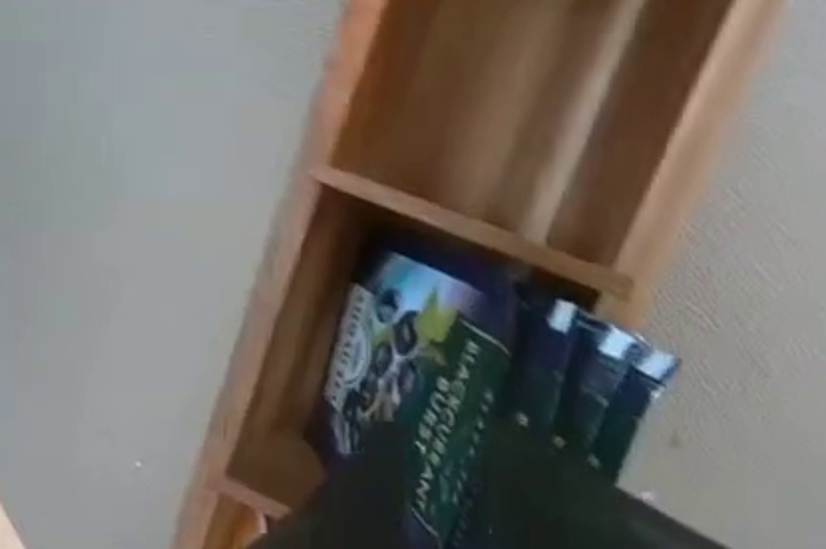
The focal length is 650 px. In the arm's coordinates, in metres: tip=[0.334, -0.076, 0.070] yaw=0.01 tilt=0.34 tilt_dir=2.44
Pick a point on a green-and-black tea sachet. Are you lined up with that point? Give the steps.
Green-and-black tea sachet: pixel (416, 406)
Going straight down, the gripper lands at: (470, 416)
Offset right in the image ≈ -0.013 m
Offset up in the image ≈ -0.001 m
Image right, in the arm's axes = (cos(yaw), sin(yaw)) = (cos(0.01), sin(0.01)) = (1.000, 0.010)
Image up, in the arm's axes = (-sin(yaw), cos(yaw)) = (-0.010, 1.000)
Move = offset right × image right + offset up × image up = -0.013 × (1.000, 0.010) + (-0.001) × (-0.010, 1.000) = (-0.013, -0.001) m
New position = tip + move = (0.334, -0.076) + (-0.013, -0.001) = (0.321, -0.077) m
Length of the move = √((-0.013)² + (-0.001)²) = 0.013 m
Lined up (within 0.02 m)? 0.013 < 0.02, so yes
